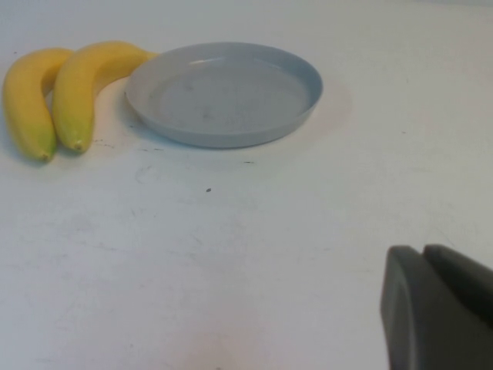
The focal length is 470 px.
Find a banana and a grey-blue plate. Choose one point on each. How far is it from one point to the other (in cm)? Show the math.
Banana: at (100, 63), depth: about 45.1 cm
Grey-blue plate: at (219, 94), depth: about 46.5 cm
Gap across the image: about 11.6 cm
Depth gap = 46.5 - 45.1 = 1.4 cm
Total distance = sqrt(gap across the image^2 + depth gap^2) = sqrt(11.6^2 + 1.4^2) = 11.7 cm
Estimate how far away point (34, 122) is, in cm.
37.8
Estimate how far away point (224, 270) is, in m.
0.301
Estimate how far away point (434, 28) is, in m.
0.616
